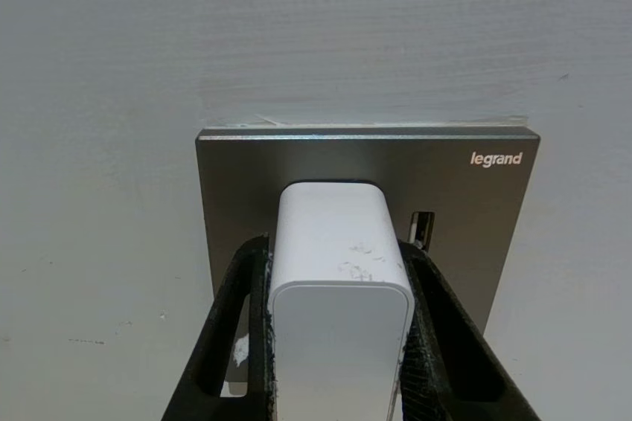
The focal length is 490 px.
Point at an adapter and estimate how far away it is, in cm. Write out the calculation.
Location: (340, 313)
Edges: (272, 329), (409, 329)
Size in pixels = 409 − 272 = 137 px
Physical size ≈ 2.8 cm
Distance from the camera = focal length × physical size ÷ size in pixels = 490 × 2.8 ÷ 137 = 10.0 cm
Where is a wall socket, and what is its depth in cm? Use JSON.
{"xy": [466, 200], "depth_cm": 13.9}
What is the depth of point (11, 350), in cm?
18.7
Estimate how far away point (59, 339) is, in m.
0.183
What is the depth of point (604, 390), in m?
0.199
